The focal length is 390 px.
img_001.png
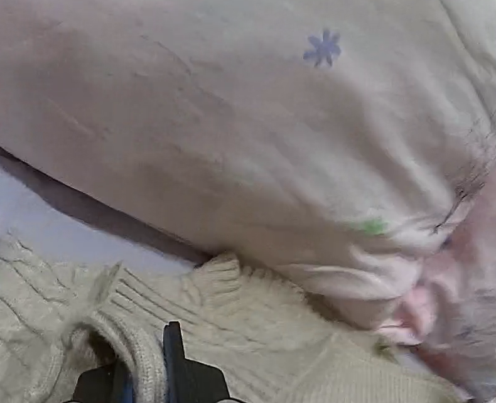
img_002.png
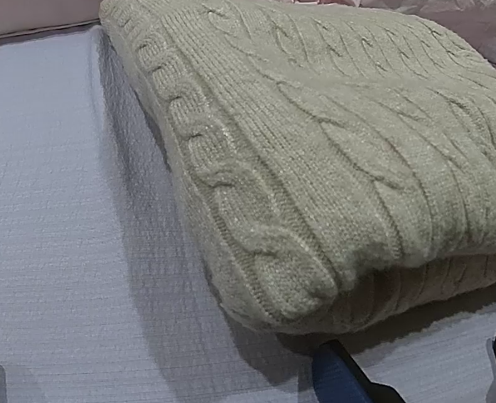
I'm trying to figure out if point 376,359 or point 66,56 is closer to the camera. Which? point 376,359
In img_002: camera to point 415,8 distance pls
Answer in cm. 30.1
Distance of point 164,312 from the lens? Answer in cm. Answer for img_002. 12.8
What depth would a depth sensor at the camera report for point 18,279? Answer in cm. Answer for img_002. 12.2
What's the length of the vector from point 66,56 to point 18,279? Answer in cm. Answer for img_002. 16.5
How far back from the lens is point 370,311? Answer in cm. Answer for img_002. 11.0
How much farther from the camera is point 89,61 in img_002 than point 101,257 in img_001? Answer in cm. 4.3
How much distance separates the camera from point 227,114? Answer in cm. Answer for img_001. 17.1
